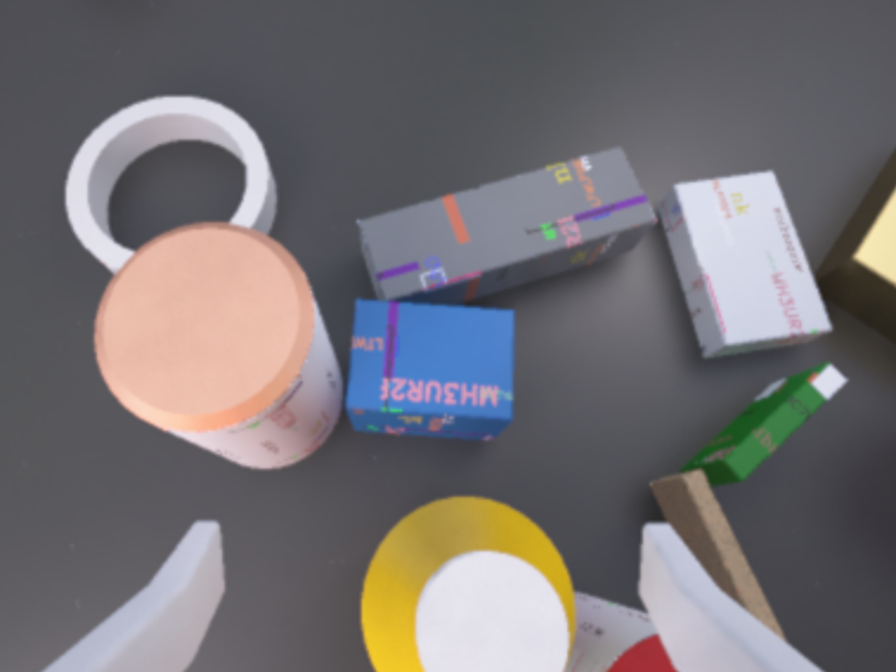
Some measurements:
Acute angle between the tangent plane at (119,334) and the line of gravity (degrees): 90°
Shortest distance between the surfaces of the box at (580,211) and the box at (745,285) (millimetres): 19 millimetres
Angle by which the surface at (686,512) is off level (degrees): 89°
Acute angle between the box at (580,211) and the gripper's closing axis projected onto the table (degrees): 18°
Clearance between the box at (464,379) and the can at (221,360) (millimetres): 7 millimetres
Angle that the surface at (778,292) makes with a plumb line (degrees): 90°
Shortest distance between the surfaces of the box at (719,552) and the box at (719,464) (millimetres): 6 millimetres
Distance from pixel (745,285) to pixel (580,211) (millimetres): 82 millimetres
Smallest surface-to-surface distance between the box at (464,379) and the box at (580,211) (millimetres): 8 millimetres
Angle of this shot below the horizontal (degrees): 74°
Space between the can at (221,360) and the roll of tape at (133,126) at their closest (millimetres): 30 millimetres
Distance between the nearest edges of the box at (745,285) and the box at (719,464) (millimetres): 17 millimetres
